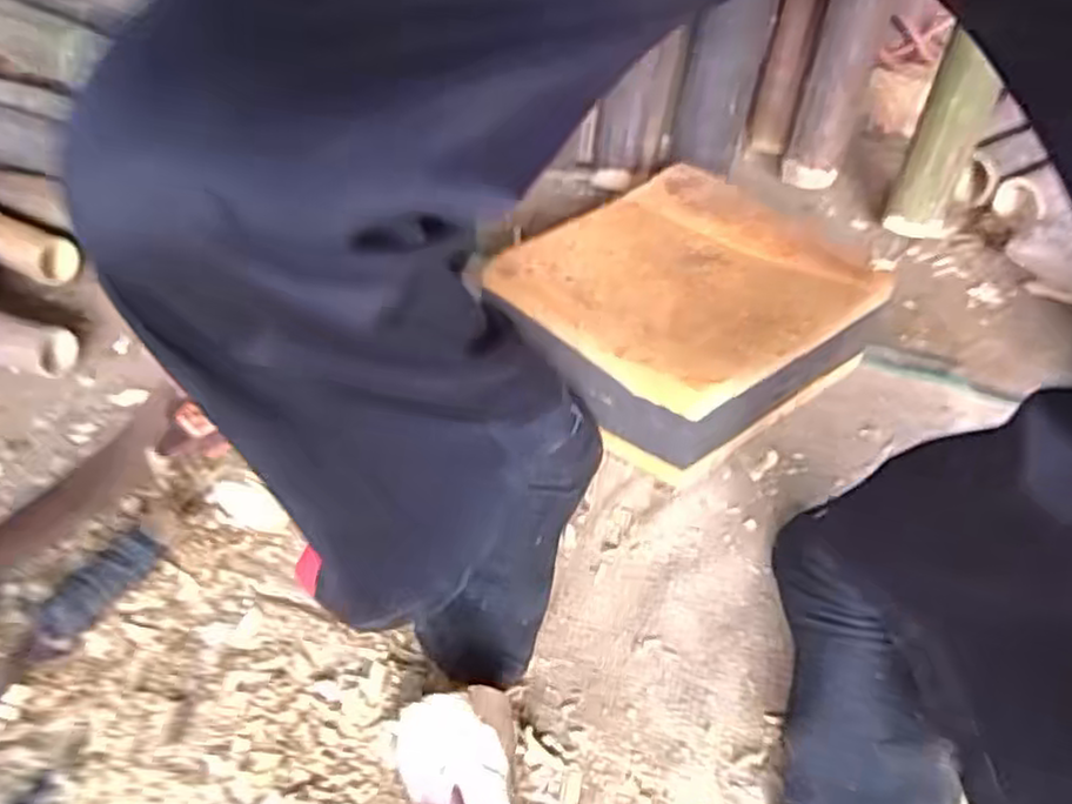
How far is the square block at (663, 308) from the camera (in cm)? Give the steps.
Endpoints: (605, 445), (871, 260)
True size ≈ 29.0 cm
Apparent size = √((871 − 605)² + (445 − 260)²) = 324 px
Focal length ≈ 820 px
Depth = focal length × true size / apparent size = 820 × 29.0 / 324 = 73.4 cm
